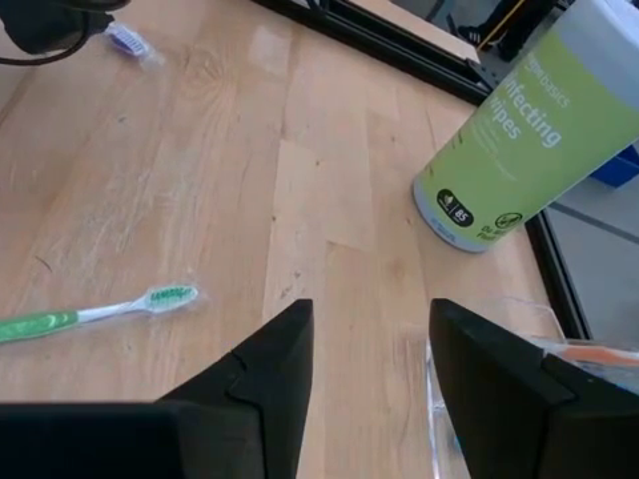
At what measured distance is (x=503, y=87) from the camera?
337mm

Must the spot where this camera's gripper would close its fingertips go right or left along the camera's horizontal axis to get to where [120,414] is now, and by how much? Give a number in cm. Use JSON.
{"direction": "left", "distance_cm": 3.0}

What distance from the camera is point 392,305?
34.2cm

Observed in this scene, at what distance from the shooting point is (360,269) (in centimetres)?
34.8

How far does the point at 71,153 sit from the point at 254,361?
0.918 feet

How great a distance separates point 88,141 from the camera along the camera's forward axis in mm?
302

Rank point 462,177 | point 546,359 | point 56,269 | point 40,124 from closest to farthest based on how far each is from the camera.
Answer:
point 546,359 → point 56,269 → point 40,124 → point 462,177

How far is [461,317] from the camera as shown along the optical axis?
0.092 meters

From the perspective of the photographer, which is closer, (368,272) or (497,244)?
(368,272)

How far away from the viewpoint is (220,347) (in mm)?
265

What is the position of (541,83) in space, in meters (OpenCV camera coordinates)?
(0.159, -0.112, 0.305)

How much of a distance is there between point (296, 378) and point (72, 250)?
0.745 ft

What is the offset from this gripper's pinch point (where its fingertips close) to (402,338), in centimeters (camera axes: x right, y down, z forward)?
(5.0, 5.6, 21.9)

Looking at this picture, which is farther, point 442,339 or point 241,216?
point 241,216

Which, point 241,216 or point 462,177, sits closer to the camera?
point 241,216

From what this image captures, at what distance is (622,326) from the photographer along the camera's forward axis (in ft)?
6.580

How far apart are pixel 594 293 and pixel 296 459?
240.0 cm

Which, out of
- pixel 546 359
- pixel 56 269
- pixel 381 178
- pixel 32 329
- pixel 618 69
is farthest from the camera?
pixel 381 178

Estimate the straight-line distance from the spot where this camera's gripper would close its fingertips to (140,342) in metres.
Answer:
0.183

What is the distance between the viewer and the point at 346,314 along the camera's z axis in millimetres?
318

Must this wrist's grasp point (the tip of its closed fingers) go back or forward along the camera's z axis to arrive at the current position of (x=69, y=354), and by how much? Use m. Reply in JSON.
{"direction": "forward", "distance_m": 0.119}

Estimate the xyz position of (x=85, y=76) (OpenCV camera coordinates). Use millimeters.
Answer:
(-178, -124, 332)

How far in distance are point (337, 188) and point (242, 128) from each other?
0.097 meters

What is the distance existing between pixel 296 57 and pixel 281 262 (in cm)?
26.5

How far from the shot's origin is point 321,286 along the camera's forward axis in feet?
1.057

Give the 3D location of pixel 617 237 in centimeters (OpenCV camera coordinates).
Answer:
(175.1, -1.2, 247.5)

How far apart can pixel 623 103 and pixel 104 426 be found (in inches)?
13.53
